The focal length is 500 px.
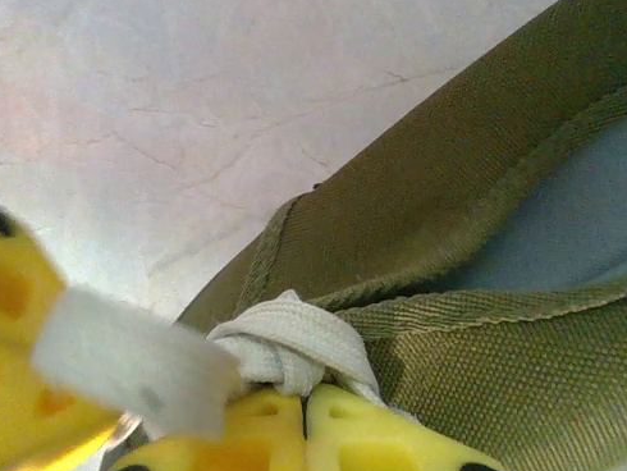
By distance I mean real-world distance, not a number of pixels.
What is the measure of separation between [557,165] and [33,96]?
1.084 ft

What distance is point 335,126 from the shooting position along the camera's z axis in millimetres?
183

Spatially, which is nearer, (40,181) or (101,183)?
(101,183)

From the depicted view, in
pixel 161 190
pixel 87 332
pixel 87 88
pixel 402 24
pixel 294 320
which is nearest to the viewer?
pixel 87 332

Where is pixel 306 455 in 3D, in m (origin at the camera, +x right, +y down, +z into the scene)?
(-0.001, 0.029, 0.067)

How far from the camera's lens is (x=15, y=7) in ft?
1.181

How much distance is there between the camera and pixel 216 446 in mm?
71

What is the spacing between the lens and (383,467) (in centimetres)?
7.4

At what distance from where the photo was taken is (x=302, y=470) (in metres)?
0.064

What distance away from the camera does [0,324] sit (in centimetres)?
7.4

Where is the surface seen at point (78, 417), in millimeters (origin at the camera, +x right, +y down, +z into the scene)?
(-36, 28, 77)

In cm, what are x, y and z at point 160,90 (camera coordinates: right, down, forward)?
(-7.6, -7.2, 24.6)

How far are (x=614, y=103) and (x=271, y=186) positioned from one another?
0.394 feet

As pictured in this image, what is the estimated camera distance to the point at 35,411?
7.1cm

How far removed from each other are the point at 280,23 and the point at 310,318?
15.8 cm

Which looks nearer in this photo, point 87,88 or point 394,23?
point 394,23

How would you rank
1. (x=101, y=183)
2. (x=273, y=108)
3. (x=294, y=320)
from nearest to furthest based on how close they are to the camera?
(x=294, y=320)
(x=273, y=108)
(x=101, y=183)

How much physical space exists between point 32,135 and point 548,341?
1.079ft

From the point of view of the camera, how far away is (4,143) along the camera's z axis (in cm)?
34.1

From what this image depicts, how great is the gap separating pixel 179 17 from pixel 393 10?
0.121 meters

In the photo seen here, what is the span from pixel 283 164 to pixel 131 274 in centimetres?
10.0

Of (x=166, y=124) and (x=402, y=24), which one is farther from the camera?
(x=166, y=124)

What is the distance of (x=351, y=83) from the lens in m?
0.182
